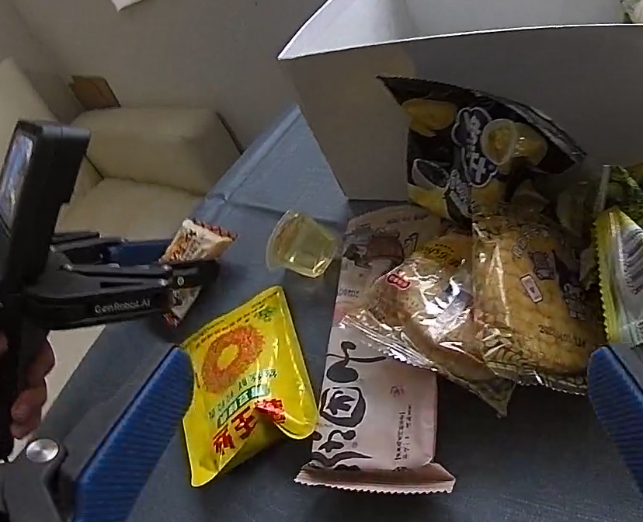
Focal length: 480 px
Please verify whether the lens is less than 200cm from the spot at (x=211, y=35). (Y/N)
Y
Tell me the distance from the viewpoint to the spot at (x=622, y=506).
0.154m from the camera.
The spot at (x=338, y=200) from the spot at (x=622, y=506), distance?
~0.275m
